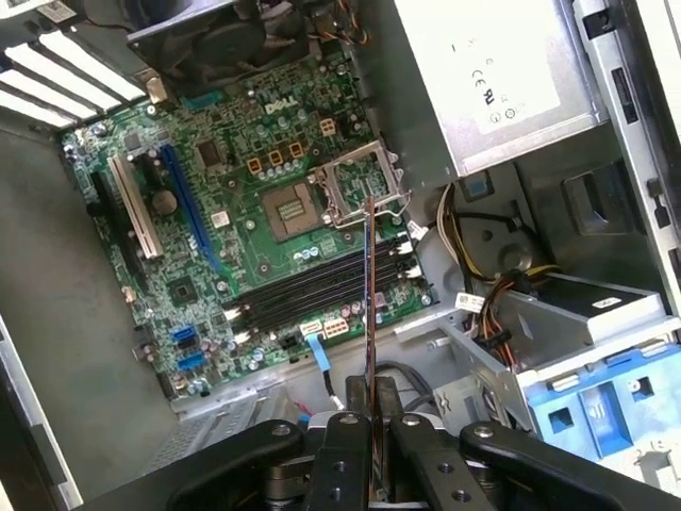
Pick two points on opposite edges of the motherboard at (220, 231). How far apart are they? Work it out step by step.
Actual size ≈ 25.0 cm
Edges: (114, 269), (398, 169)
Size in the image = sqrt((398 - 114)^2 + (269 - 169)^2) = 301 px
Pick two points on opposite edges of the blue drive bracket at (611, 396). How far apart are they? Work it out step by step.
Actual size ≈ 4.4 cm
Edges: (598, 363), (632, 446)
Size in the image = sqrt((632 - 598)^2 + (446 - 363)^2) = 90 px
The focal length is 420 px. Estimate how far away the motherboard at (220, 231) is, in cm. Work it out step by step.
Distance from the camera = focal length * actual size / size in the image = 420 * 25.0 / 301 = 34.9 cm
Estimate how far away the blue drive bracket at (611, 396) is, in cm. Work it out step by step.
Distance from the camera = focal length * actual size / size in the image = 420 * 4.4 / 90 = 20.5 cm
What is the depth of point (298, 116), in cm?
33.8
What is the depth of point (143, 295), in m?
0.35
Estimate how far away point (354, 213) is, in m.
0.34
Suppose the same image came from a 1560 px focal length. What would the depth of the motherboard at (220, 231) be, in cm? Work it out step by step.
Distance from the camera = focal length * actual size / size in the image = 1560 * 25.0 / 301 = 129.6 cm
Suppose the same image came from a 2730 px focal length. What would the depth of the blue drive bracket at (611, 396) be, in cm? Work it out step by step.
Distance from the camera = focal length * actual size / size in the image = 2730 * 4.4 / 90 = 133.5 cm
